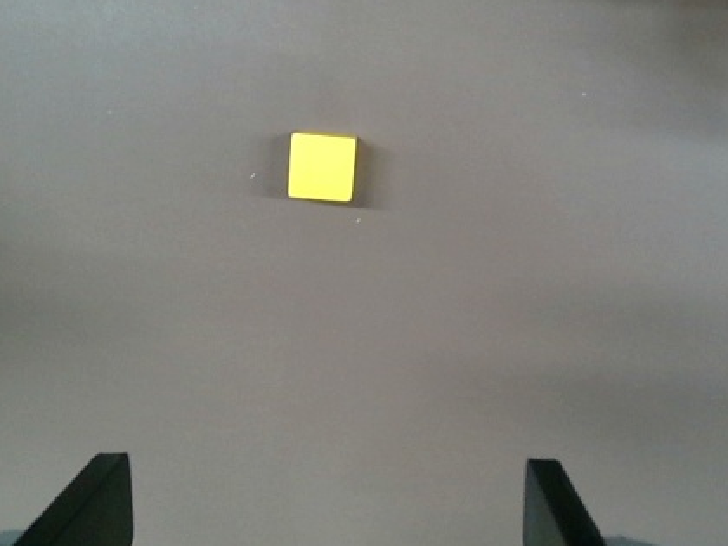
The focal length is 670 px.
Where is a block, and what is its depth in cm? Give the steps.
Location: (323, 158)
Opposite edges: (320, 199), (324, 133)
Size in pixels = √((324 − 320)² + (199 − 133)²) = 66 px
Actual size ≈ 5.1 cm
Depth = focal length × actual size / size in pixels = 670 × 5.1 / 66 = 51.8 cm
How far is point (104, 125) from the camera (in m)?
0.562
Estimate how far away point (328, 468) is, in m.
0.617
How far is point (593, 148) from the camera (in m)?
0.557
